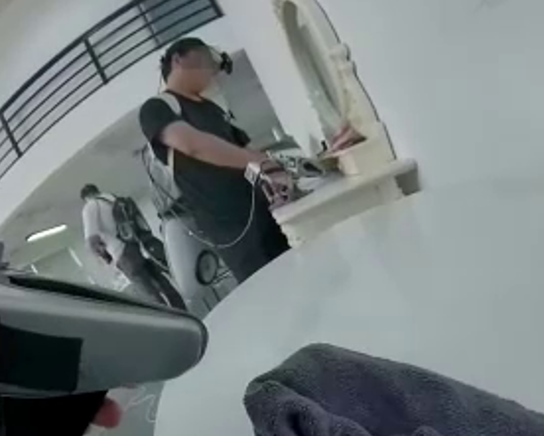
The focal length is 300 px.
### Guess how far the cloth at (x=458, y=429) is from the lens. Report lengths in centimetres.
Its depth is about 8 cm.

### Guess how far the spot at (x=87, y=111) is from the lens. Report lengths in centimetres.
Its depth is about 328 cm.

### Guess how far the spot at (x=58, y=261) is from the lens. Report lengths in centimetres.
Its depth is about 352 cm.

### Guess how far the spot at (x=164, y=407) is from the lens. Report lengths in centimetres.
Its depth is about 23 cm.

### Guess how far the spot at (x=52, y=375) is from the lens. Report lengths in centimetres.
Its depth is about 8 cm.

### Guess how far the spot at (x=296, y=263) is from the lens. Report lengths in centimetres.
Its depth is about 43 cm.

